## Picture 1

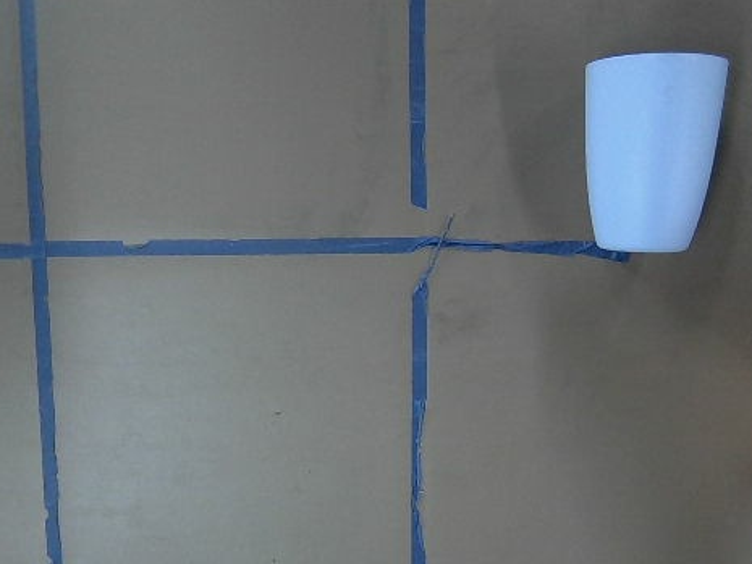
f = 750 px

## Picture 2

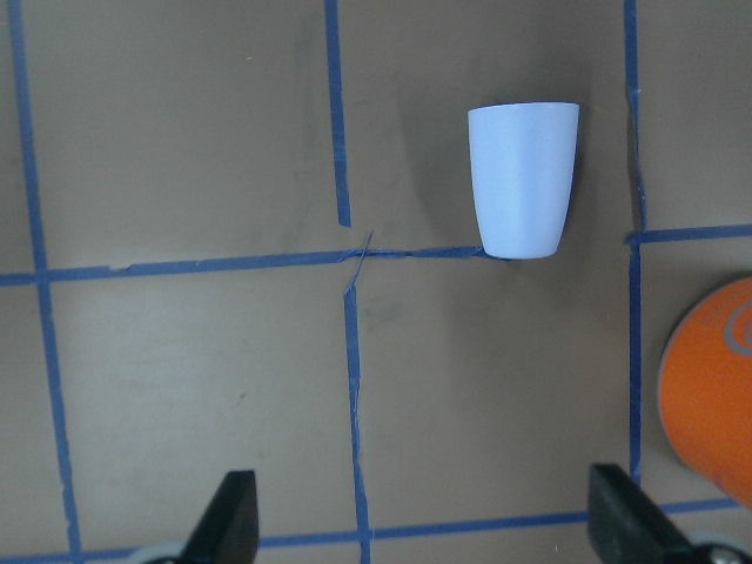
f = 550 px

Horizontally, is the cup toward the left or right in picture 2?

Right.

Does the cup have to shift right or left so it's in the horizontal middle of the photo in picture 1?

Left.

